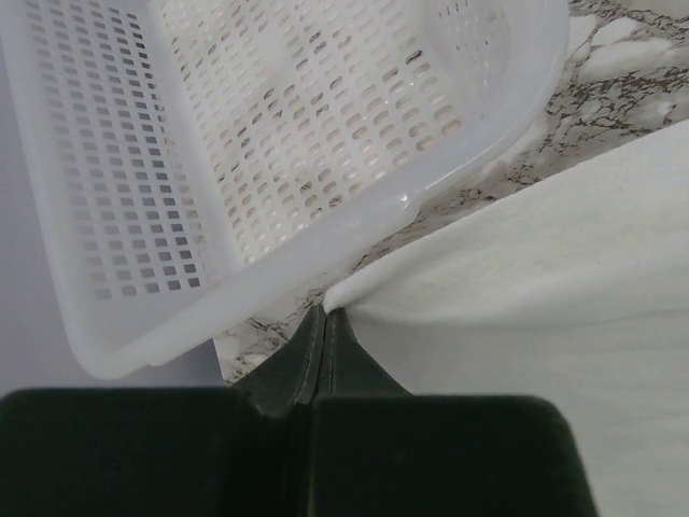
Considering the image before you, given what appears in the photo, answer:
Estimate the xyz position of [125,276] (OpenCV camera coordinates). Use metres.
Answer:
(-0.133, 0.008, 0.252)

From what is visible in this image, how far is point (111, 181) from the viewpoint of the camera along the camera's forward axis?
0.902ft

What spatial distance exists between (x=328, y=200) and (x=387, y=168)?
0.042 meters

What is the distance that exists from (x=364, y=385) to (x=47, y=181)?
25.7 cm

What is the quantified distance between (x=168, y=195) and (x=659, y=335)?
0.972 ft

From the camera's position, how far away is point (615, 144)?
190 millimetres

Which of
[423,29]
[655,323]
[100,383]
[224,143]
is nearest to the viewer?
[655,323]

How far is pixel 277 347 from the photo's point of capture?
288 mm

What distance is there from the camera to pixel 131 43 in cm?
33.8

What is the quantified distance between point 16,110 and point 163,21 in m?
0.151

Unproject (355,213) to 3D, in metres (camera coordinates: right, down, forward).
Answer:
(0.003, -0.016, 0.136)

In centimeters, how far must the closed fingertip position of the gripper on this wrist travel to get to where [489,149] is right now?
7.6

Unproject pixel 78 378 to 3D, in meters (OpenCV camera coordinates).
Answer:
(-0.171, 0.073, 0.265)

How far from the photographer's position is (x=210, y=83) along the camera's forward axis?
1.048ft

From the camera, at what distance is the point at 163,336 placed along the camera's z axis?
0.608 ft

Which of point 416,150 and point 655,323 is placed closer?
point 655,323

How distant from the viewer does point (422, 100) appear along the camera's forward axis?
0.232m

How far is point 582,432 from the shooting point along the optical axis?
0.193 m

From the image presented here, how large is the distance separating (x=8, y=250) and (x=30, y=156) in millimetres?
60

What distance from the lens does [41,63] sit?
10.96 inches

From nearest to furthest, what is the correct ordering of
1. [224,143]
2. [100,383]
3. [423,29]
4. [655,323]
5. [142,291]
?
1. [655,323]
2. [423,29]
3. [142,291]
4. [100,383]
5. [224,143]

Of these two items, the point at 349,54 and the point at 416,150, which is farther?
the point at 349,54

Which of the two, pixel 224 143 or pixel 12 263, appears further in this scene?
pixel 224 143

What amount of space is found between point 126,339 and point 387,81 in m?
0.205

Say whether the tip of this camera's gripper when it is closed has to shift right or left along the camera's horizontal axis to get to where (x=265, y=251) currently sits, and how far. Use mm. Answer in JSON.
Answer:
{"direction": "left", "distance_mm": 50}

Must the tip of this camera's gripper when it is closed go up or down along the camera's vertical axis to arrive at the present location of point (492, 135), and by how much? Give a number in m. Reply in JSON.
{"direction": "up", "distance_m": 0.054}

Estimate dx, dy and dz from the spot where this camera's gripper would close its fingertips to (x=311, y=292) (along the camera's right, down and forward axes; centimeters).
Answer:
(-1.7, 0.0, 12.5)
